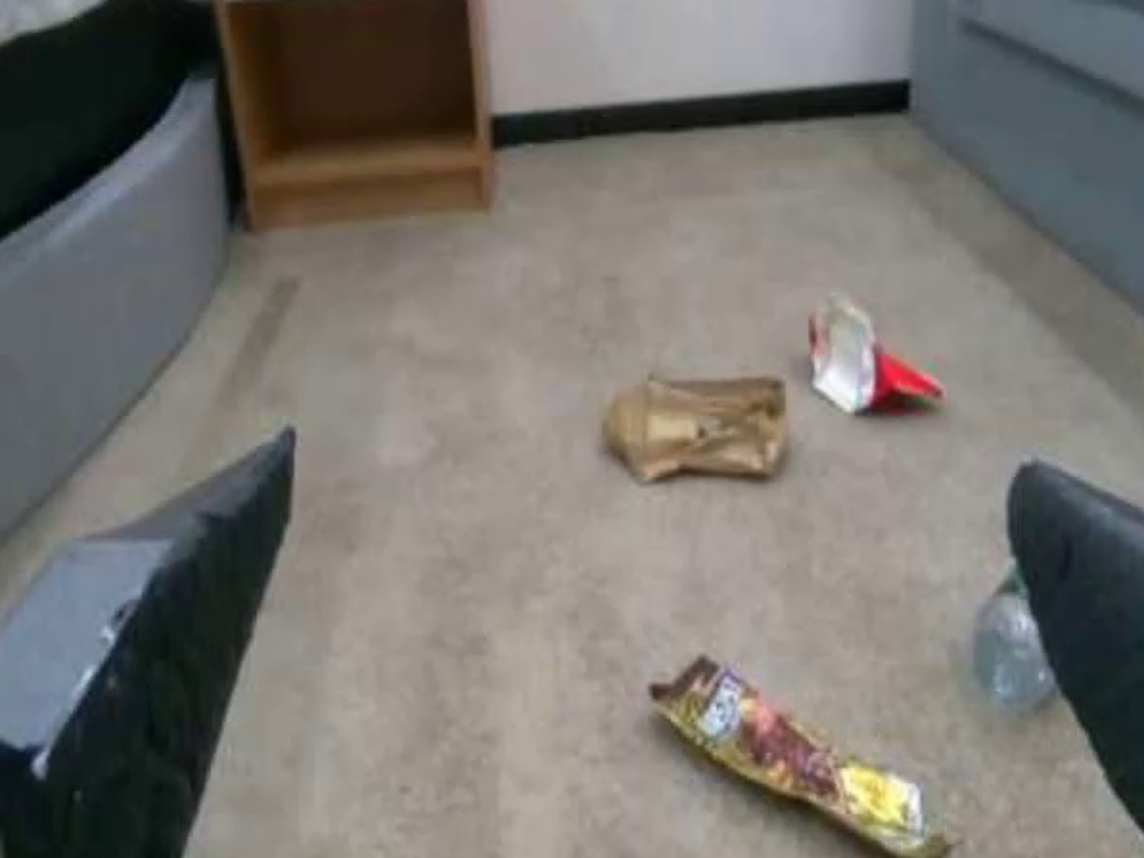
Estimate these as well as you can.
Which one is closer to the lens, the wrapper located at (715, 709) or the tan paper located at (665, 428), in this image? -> the wrapper
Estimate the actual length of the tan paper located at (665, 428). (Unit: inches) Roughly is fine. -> 7 inches
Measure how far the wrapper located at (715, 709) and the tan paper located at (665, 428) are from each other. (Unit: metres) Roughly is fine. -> 0.30 metres
